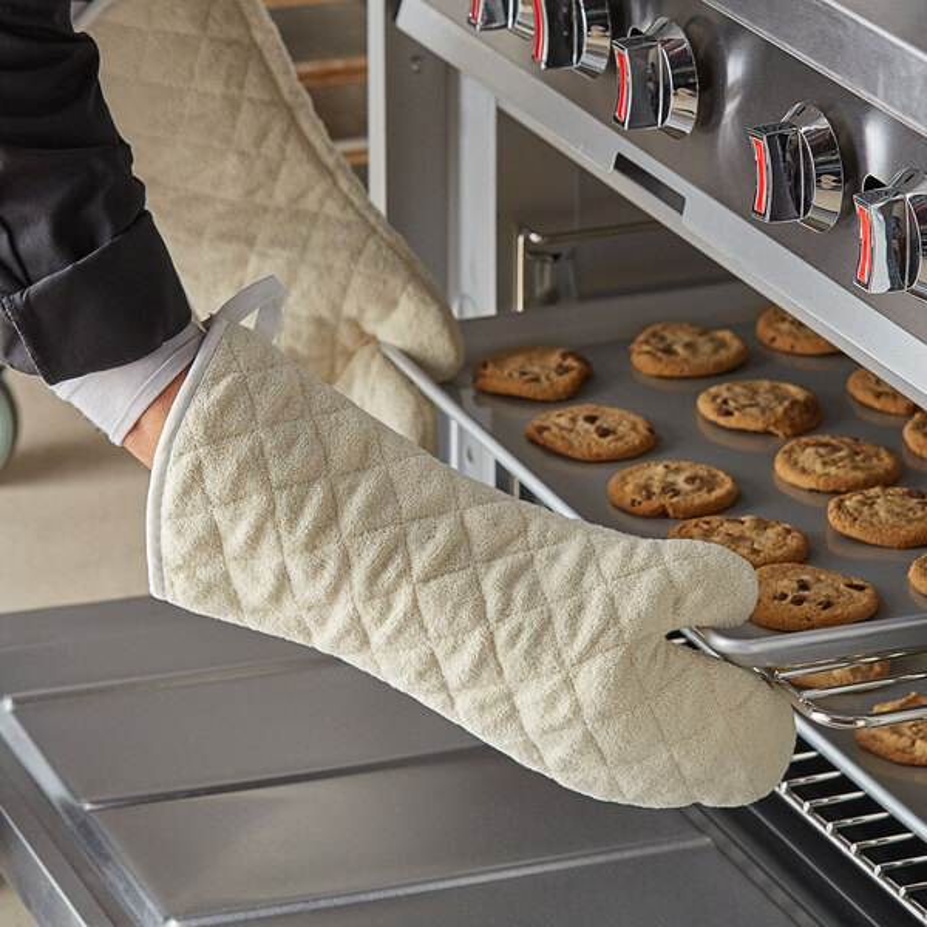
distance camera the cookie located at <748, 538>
Approx. 1.63m

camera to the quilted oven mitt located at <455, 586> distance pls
Approx. 1.36m

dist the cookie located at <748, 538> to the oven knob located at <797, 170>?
Approx. 0.38m

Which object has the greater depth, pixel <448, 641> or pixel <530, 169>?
Pixel <530, 169>

